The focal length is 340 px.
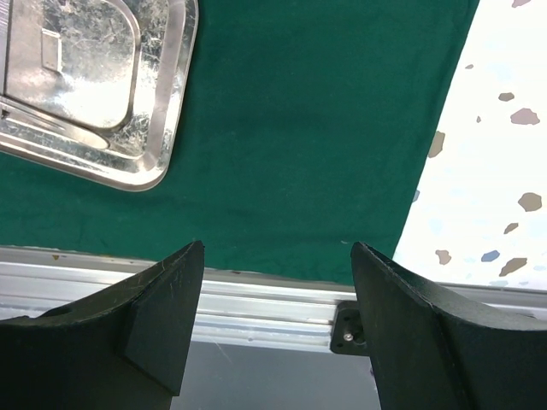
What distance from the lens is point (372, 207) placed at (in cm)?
27.3

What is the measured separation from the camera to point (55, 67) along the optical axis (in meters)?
0.228

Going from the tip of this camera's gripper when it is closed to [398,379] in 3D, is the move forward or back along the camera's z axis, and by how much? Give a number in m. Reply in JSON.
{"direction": "back", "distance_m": 0.058}

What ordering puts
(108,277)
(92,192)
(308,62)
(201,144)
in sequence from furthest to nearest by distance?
(108,277), (92,192), (201,144), (308,62)

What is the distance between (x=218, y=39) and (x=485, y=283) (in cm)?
30.8

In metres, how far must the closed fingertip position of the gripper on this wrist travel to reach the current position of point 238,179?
0.126

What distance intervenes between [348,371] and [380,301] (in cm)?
31.9

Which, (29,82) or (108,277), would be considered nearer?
(29,82)

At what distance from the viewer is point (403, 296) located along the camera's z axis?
87mm

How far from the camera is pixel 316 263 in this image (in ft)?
0.997

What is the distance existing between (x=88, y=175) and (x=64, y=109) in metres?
0.051

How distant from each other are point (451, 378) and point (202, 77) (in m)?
0.221

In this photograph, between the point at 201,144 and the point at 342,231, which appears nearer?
the point at 201,144

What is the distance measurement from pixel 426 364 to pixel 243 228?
0.731 ft

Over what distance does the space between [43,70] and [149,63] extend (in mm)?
76

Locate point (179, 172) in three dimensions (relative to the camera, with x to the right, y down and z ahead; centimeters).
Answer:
(-7.9, -3.0, 26.3)

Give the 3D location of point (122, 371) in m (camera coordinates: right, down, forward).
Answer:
(-0.035, 0.036, 0.073)

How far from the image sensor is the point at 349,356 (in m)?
0.363

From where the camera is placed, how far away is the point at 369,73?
8.75 inches

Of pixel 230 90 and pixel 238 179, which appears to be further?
pixel 238 179

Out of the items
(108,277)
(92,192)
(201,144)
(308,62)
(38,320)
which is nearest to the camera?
(38,320)

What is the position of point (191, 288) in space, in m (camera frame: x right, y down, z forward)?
(-0.034, 0.030, 0.127)

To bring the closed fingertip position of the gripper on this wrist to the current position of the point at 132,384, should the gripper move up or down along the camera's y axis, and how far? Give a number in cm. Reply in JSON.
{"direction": "down", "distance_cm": 2.3}

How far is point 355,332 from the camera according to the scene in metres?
0.340

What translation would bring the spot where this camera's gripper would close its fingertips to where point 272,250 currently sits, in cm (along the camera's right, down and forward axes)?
(-0.6, 1.8, 14.8)

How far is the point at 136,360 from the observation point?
80 mm

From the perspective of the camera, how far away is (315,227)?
11.18 inches
